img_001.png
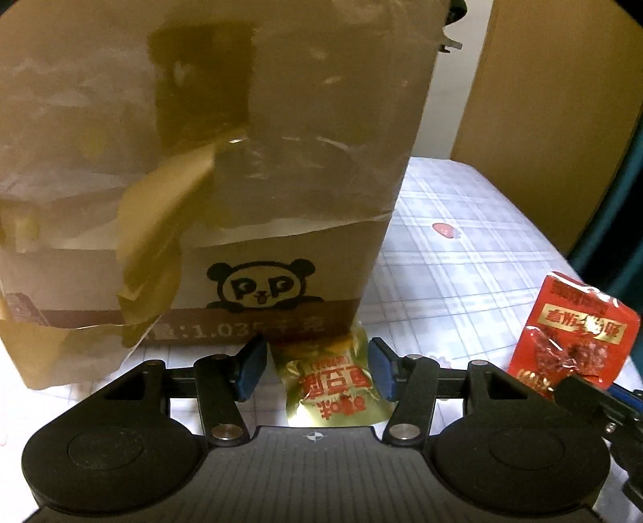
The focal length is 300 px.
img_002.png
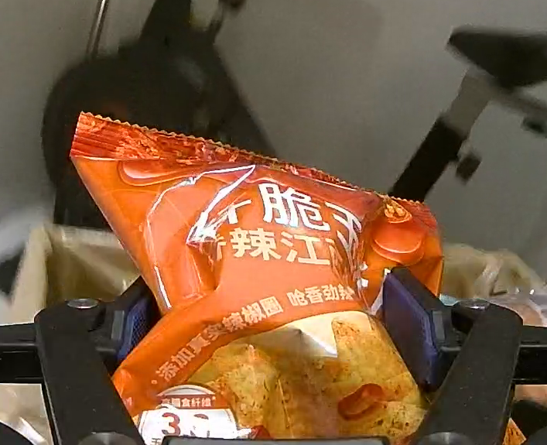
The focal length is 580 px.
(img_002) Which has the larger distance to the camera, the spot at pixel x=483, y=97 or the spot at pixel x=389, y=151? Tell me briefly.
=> The spot at pixel x=389, y=151 is farther.
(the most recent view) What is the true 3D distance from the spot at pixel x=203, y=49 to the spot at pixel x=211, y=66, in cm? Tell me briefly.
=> 3.6 centimeters or so.
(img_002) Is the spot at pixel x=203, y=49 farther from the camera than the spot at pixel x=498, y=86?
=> yes
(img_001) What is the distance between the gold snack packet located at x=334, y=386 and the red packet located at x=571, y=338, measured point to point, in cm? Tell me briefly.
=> They're about 13.3 centimeters apart.
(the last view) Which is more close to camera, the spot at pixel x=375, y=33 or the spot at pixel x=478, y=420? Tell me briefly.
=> Should be the spot at pixel x=478, y=420.
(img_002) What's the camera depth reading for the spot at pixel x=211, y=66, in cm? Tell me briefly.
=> 105.7 centimeters, roughly.
